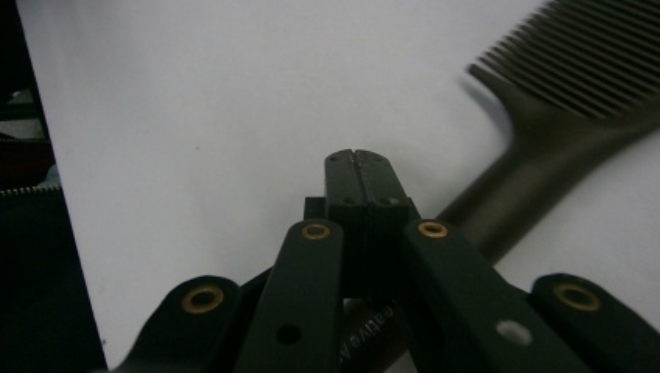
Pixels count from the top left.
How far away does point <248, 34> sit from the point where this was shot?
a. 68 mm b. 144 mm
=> b
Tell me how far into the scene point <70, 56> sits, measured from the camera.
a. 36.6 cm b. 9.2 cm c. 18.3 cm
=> c
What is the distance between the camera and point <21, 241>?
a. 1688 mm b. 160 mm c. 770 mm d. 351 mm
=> b
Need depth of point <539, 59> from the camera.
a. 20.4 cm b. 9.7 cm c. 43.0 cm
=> b
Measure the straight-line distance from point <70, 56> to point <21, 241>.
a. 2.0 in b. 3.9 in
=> b
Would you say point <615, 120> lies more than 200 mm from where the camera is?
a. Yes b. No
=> b
